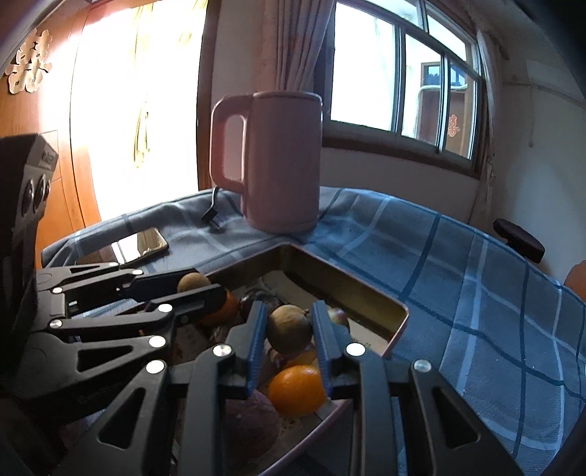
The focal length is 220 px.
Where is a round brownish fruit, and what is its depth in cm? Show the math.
Position in the image: (289, 333)
Edge pixels: (269, 342), (307, 318)
Apparent size = √((307 − 269)² + (342 − 318)²) = 45 px
True size ≈ 2.3 cm
Depth = focal length × true size / apparent size = 220 × 2.3 / 45 = 11.2 cm
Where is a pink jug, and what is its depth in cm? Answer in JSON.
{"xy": [277, 187], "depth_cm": 33.2}
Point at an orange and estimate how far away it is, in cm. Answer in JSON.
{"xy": [296, 390], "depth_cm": 11.5}
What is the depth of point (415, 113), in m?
1.172
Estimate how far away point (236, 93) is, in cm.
79.8
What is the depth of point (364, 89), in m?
1.008
